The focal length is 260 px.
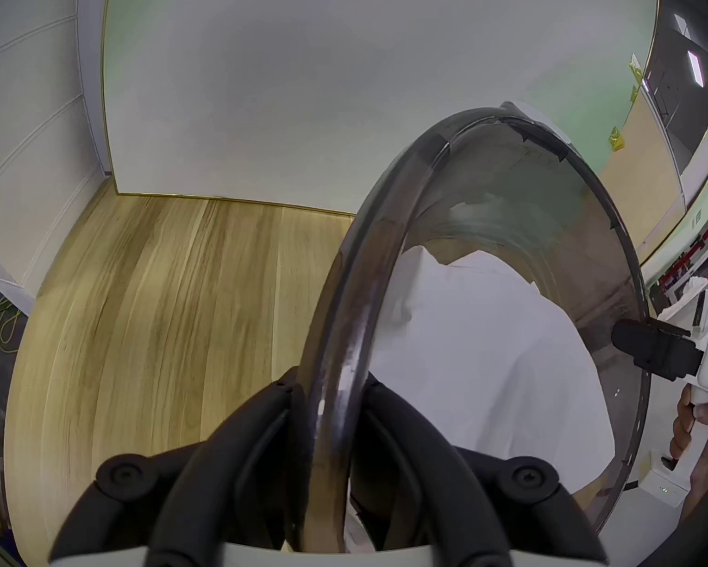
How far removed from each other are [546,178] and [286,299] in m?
0.34

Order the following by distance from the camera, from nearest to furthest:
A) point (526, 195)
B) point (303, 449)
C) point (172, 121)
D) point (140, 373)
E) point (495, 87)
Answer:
point (303, 449) → point (526, 195) → point (140, 373) → point (172, 121) → point (495, 87)

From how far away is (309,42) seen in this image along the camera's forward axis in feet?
0.83

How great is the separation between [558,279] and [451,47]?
1.205 ft

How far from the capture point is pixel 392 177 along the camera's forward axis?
94 millimetres

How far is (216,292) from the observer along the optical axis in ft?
1.09

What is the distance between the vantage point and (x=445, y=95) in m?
0.34

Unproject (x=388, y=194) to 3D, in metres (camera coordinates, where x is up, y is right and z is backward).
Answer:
(0.032, 0.013, -0.090)

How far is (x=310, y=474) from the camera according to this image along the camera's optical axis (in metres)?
0.06

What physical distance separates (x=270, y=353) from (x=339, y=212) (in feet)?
0.98

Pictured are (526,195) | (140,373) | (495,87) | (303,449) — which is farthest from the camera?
(495,87)

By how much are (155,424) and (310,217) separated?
41.1 centimetres

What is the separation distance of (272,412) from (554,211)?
0.965 feet

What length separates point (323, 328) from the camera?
0.08 m

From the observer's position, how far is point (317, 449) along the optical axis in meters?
0.07

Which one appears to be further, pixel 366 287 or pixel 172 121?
pixel 172 121

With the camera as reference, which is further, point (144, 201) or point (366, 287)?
point (144, 201)

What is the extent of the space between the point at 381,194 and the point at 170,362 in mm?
315

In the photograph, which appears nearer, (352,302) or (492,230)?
(352,302)

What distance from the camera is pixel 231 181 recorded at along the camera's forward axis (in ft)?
1.31

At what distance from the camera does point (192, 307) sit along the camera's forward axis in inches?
12.14

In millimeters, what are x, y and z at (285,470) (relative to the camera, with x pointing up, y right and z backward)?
(-58, -19, -67)

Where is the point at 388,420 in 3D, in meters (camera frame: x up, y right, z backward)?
(-0.039, 0.010, -0.069)
